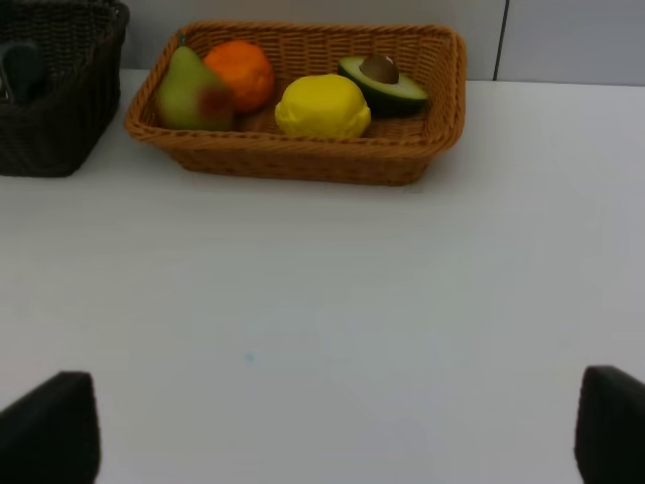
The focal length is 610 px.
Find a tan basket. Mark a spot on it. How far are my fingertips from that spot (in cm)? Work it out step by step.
Where the fingertips would meet: pixel (345, 402), depth ~ 12.0 cm
Tan basket: pixel (303, 162), depth ~ 53.4 cm
Forward = object depth - fingertip depth = 53.4 - 12.0 = 41.4 cm
Right of the fingertips ~ -2.0 cm
Down from the fingertips ~ -10.4 cm
Distance = sqrt(forward**2 + right**2 + down**2) = sqrt(41.4**2 + (-2.0)**2 + (-10.4)**2) = 42.7 cm
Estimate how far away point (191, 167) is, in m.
0.572
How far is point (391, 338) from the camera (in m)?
0.440
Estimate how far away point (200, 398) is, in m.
0.416
